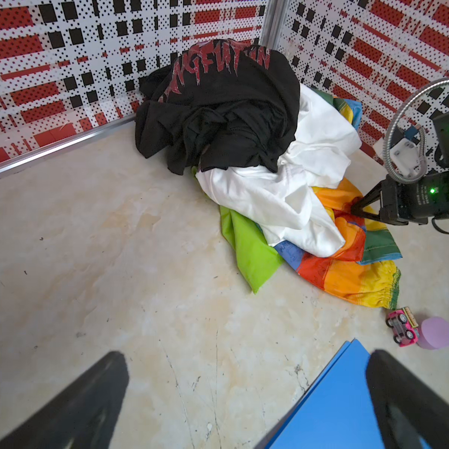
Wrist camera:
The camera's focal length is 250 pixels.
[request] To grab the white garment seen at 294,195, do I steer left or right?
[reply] right
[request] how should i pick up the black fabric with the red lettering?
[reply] pinch a fold and lift gently
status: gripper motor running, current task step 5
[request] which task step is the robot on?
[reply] step 5
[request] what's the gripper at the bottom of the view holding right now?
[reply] nothing, it's empty
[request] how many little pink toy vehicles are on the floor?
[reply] there's one pink toy vehicle.
